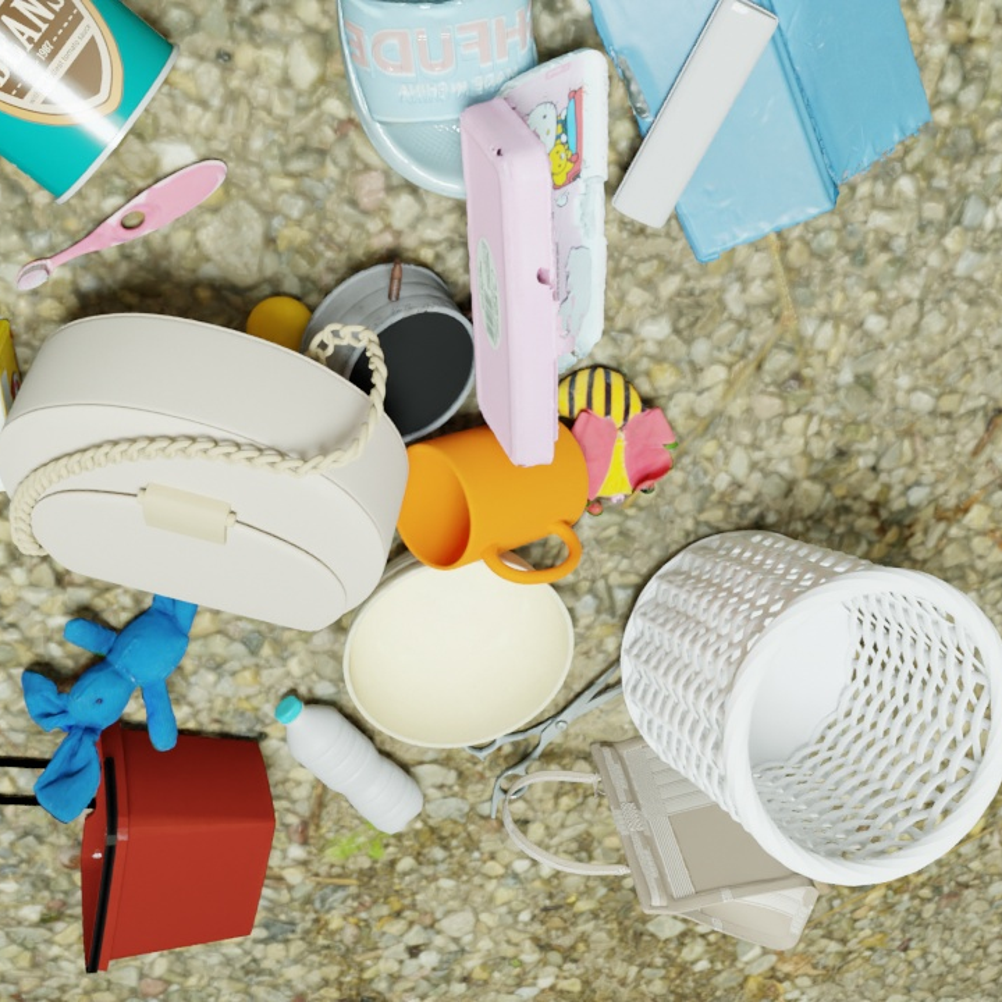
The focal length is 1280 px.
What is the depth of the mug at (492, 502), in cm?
77.0
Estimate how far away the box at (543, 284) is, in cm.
69.7
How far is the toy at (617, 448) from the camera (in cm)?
82.2
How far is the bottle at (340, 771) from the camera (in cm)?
91.1
